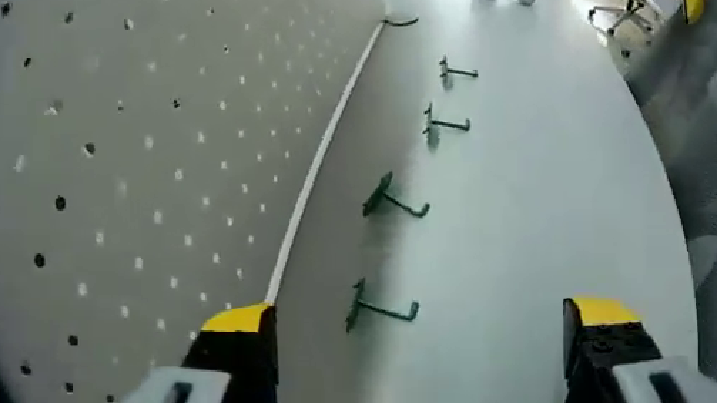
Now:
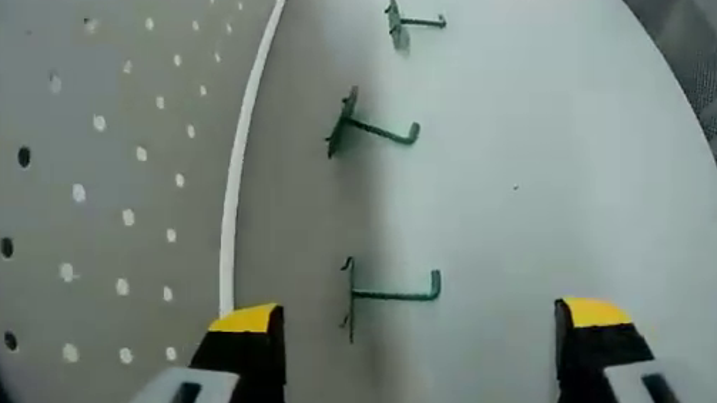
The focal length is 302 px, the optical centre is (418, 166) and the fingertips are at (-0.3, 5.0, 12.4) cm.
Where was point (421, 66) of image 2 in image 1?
[443, 161]
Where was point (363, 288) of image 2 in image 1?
[365, 301]
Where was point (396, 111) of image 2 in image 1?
[418, 193]
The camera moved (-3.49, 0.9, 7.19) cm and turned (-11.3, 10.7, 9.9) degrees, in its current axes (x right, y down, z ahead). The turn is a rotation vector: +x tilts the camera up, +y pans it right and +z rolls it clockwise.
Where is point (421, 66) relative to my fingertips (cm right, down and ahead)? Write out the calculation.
Match in image 1: (443, 161)
Lens distortion: small
Without the rotation = (443, 161) rotated by (11.3, -10.7, -9.9) degrees = (380, 101)
Parallax in x = 380 - 421 = -41 px
Pixels from centre = 380 - 418 = -38 px
Depth = (focal length × move right - pixels from centre × move ahead) / parallax = (302 × (-3.49) - (-38) × 7.19) / (-41) = (-1053.98 - (-273.22)) / (-41) = -780.76 / (-41) = 19.0 cm
Right of the camera ≈ 0.2 cm
Down from the camera ≈ -6.6 cm
From the fingertips = (right, down, depth) - fingertips = (0.2, -6.6, 19.0) - (-0.3, 5.0, 12.4) = (0.5, -11.6, 6.6) cm
Is that point where the fingertips would close? no
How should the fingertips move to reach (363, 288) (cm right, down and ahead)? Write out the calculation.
Match in image 1: (365, 301)
Lens distortion: too large to triangulate
Estimated depth ≈ 13.5 cm
Right of the camera ≈ -2.7 cm
Down from the camera ≈ 5.8 cm
From the fingertips = (right, down, depth) - fingertips = (-2.7, 5.8, 13.5) - (-0.3, 5.0, 12.4) = (-2.4, 0.8, 1.1) cm
Is that point where the fingertips would close? maybe
